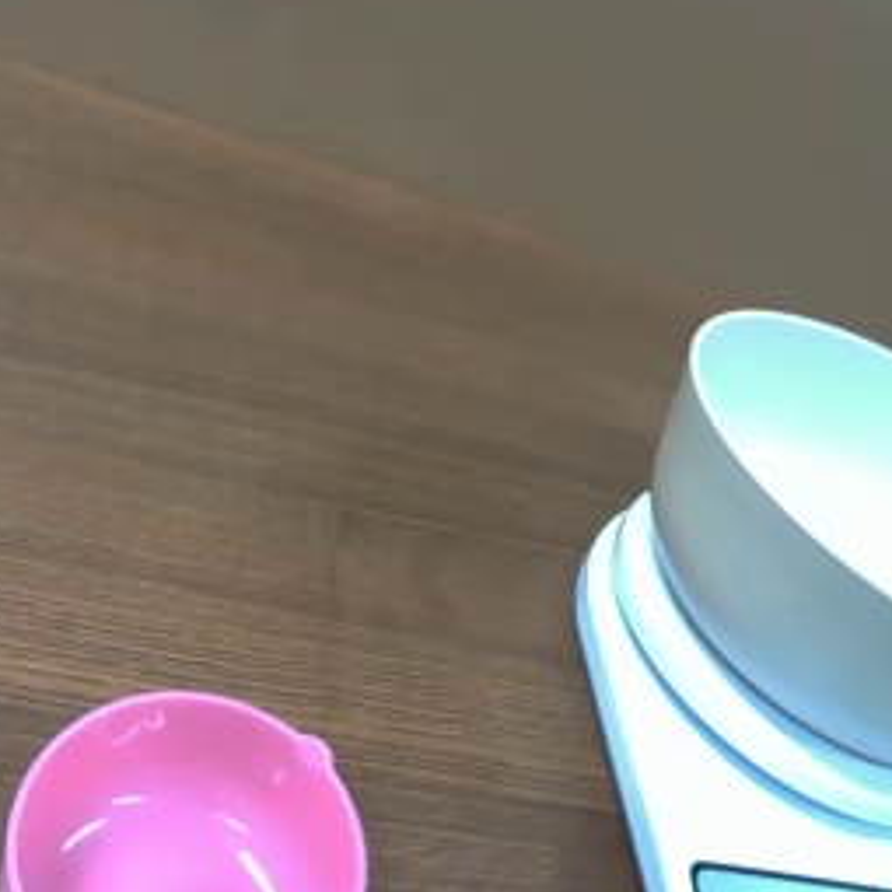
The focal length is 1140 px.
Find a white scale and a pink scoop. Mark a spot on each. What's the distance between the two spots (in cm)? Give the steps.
White scale: pixel (813, 855), depth ≈ 30.9 cm
Pink scoop: pixel (183, 855), depth ≈ 25.6 cm
Difference across the image ≈ 16.0 cm
Depth difference = 30.9 − 25.6 = 5.3 cm
Straight-line distance = √(difference across the image² + depth difference²) = √(16.0² + 5.3²) = 16.9 cm
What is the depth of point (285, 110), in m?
0.603
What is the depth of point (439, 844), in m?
0.291
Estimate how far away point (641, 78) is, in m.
0.616
